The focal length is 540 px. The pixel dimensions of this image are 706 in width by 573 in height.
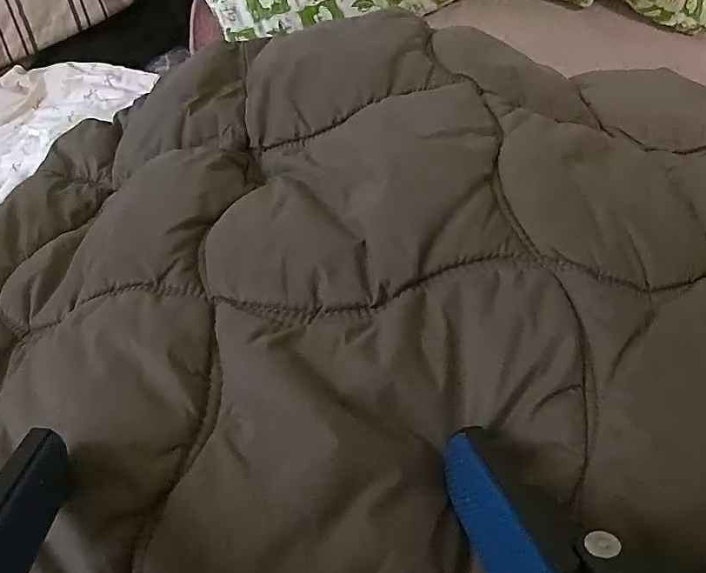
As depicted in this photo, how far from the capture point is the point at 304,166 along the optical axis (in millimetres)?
189

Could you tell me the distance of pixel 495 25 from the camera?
0.583 m

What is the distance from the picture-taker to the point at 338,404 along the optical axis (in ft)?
0.394

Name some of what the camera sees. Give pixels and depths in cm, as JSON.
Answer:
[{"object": "brown quilted jacket", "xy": [349, 316], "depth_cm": 13.6}]

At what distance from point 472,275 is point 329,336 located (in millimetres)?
41

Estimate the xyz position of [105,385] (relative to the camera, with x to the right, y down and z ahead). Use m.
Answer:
(-0.062, 0.026, 0.124)

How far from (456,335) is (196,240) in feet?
0.286

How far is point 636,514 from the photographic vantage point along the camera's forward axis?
0.099 metres

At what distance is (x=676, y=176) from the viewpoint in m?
0.209

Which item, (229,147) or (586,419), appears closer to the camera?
(586,419)

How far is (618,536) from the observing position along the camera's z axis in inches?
3.79

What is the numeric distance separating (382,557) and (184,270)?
99 millimetres

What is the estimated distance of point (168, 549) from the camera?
3.95 inches

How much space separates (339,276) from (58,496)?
90mm

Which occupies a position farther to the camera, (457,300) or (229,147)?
(229,147)

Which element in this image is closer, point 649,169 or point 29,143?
point 649,169

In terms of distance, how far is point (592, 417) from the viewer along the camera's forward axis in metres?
0.112

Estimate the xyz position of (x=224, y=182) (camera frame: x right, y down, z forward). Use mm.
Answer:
(-46, -38, 188)
